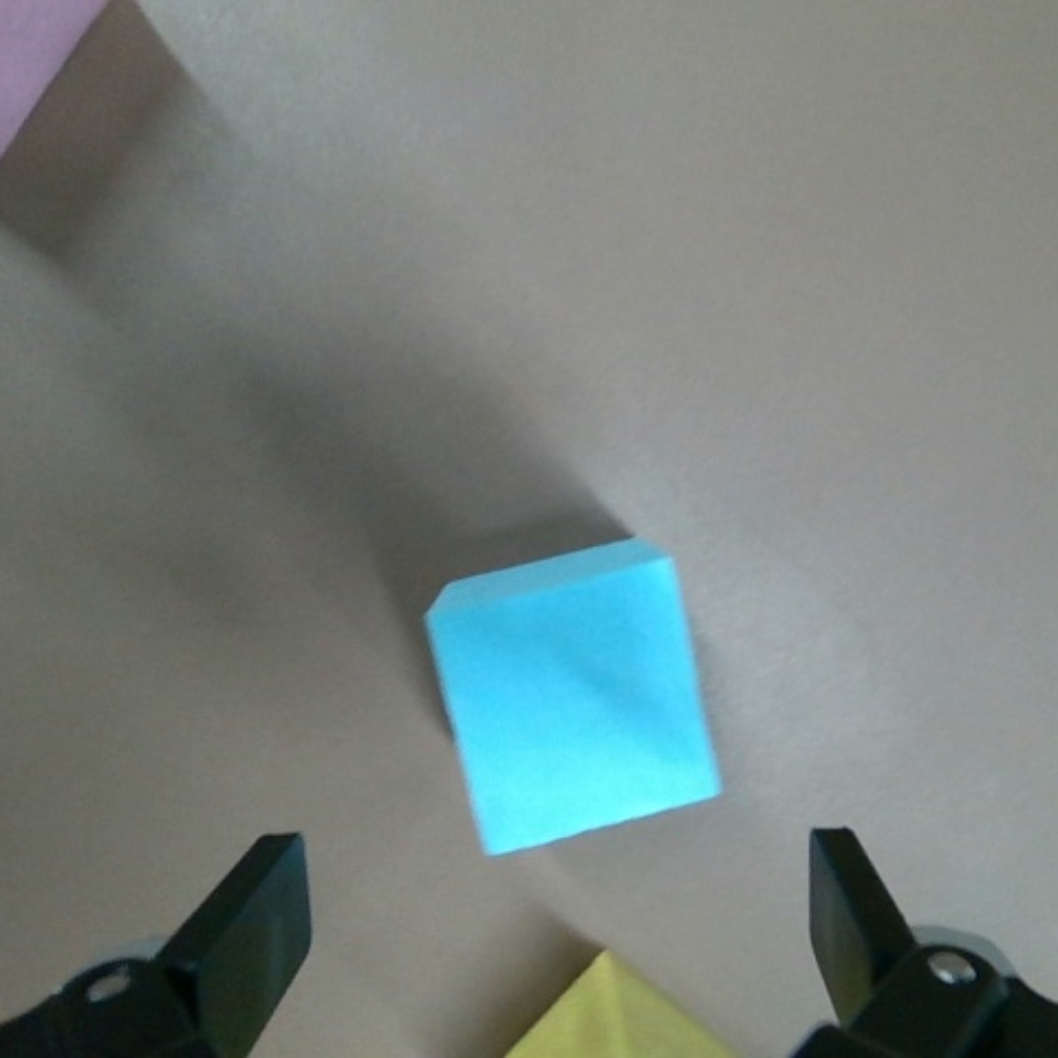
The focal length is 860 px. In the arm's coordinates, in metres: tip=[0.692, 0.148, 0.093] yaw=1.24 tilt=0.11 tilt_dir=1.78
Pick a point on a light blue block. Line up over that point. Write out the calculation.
Light blue block: at (565, 662)
Where the gripper would land: (555, 774)
Gap right in the image ≈ 0.004 m
Gap up in the image ≈ 0.027 m
Image right, in the arm's axes = (cos(yaw), sin(yaw)) = (cos(1.24), sin(1.24)) = (0.325, 0.946)
Image up, in the arm's axes = (-sin(yaw), cos(yaw)) = (-0.946, 0.325)
Move = gap right * image right + gap up * image up = 0.004 * (0.325, 0.946) + 0.027 * (-0.946, 0.325) = (-0.024, 0.013) m
Goal = tip + move = (0.692, 0.148) + (-0.024, 0.013) = (0.668, 0.161) m
Distance to move = sqrt((-0.024)^2 + 0.013^2) = 0.027 m
Lined up before moving (within 0.02 m)? 0.027 >= 0.02, so no
